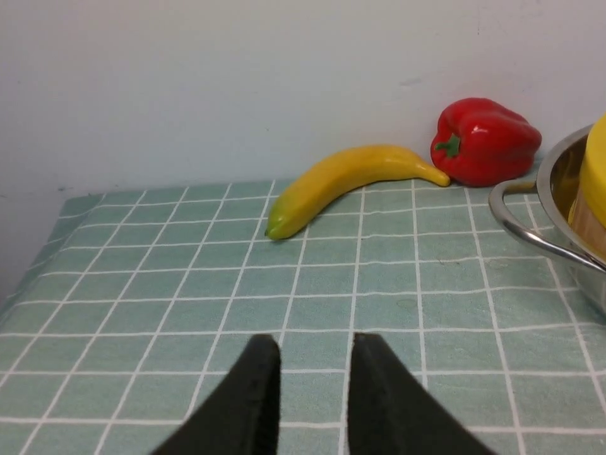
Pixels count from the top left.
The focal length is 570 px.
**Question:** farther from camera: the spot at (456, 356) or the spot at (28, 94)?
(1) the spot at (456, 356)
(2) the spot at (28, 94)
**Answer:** 2

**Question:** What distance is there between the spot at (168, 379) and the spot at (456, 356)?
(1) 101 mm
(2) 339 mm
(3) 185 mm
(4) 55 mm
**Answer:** 3

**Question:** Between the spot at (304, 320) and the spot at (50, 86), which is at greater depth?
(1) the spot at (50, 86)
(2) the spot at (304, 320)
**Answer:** 1

